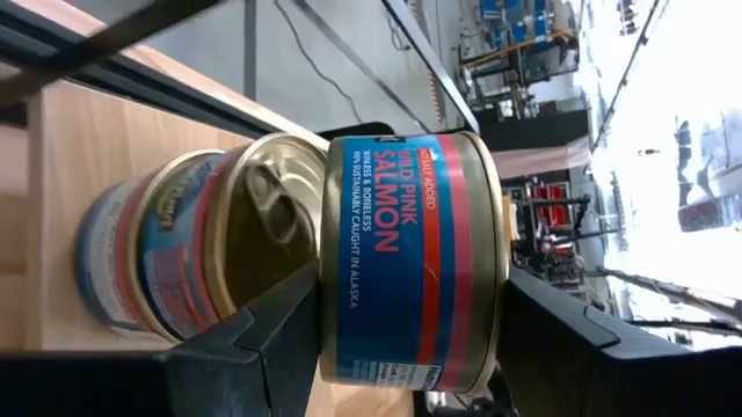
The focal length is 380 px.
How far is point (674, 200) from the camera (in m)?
3.891
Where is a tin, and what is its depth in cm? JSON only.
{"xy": [413, 260], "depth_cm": 8.9}
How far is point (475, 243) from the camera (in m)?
0.090
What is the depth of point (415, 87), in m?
3.820
